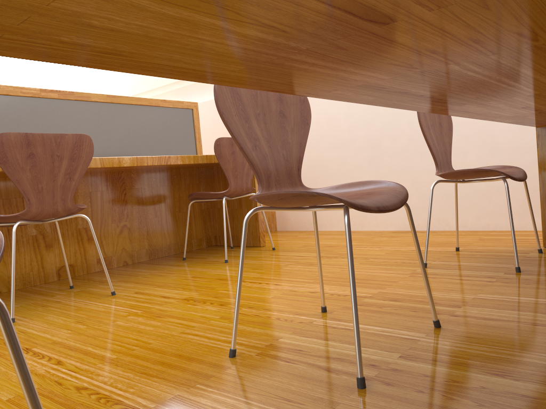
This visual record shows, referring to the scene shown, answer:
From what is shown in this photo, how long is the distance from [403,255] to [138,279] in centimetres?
131

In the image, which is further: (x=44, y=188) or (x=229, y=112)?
(x=44, y=188)

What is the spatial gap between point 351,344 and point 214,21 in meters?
0.97

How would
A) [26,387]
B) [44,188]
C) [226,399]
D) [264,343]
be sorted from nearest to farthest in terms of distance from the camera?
1. [26,387]
2. [226,399]
3. [264,343]
4. [44,188]

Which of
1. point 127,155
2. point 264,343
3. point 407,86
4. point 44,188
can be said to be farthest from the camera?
point 127,155

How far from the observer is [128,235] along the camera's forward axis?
2.84 m

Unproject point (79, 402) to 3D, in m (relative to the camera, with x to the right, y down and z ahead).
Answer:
(-0.40, 0.41, 0.99)

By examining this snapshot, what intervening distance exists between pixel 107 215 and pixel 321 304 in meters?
1.63

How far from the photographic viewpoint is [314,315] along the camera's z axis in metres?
1.45

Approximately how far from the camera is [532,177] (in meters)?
2.71

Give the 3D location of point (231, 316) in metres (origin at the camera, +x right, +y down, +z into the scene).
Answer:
(-0.13, 0.36, 1.52)

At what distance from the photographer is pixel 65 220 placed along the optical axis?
8.35 ft

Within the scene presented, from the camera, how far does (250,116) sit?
1232 mm

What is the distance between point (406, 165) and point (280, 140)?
6.81 ft

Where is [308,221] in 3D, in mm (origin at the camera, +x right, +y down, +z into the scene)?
(281, 133, 3753)

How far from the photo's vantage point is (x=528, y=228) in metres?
2.75

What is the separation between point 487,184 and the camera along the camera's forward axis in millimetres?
2868

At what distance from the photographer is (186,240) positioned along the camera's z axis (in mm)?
2808

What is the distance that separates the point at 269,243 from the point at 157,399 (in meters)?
2.25

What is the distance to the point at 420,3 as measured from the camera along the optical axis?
387 mm

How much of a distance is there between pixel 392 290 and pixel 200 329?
27.3 inches

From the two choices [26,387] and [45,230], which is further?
[45,230]
